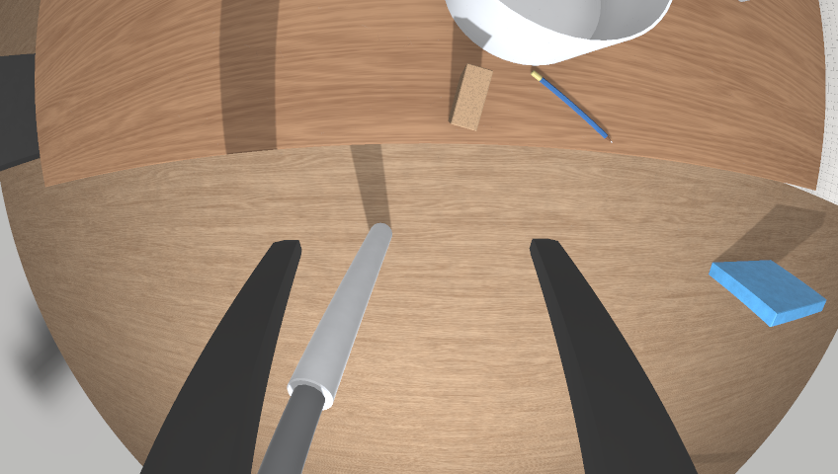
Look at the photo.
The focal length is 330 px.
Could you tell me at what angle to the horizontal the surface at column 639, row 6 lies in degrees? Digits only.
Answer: 90
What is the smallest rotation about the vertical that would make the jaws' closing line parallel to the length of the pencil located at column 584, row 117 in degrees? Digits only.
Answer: 34
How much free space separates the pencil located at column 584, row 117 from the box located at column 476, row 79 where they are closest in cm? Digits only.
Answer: 6
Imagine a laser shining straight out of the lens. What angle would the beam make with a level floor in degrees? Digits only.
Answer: 68
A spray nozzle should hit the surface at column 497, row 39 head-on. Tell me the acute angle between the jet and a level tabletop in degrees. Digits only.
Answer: 0
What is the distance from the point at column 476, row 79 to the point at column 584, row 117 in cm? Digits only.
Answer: 18
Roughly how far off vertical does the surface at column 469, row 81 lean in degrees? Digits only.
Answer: 90
